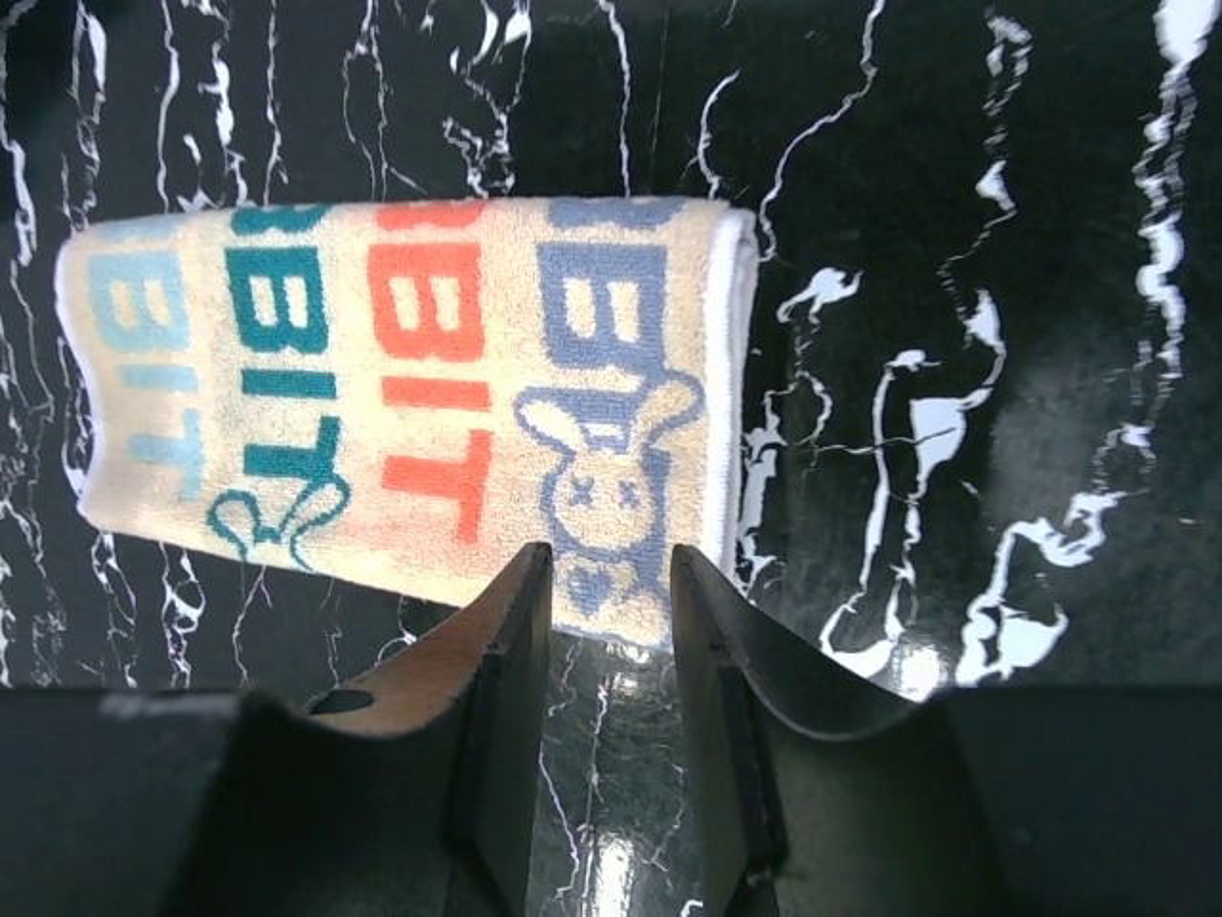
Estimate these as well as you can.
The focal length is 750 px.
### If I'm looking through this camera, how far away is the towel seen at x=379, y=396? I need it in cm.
24 centimeters

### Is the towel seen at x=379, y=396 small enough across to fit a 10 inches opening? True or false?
True

